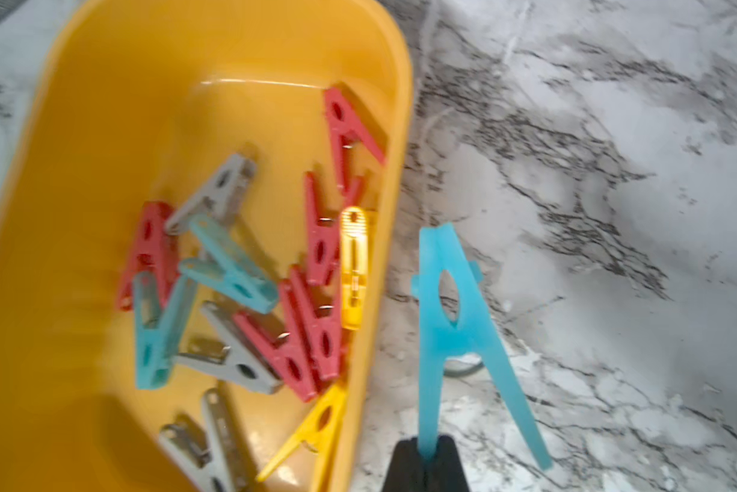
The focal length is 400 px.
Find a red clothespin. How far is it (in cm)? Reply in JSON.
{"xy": [154, 247], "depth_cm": 21.2}
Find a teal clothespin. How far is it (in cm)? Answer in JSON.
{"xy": [231, 274], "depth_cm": 20.0}
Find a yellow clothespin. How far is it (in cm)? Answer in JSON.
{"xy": [355, 239], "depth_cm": 19.3}
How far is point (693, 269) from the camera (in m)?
0.195
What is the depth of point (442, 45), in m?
0.230
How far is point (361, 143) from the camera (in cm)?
21.8
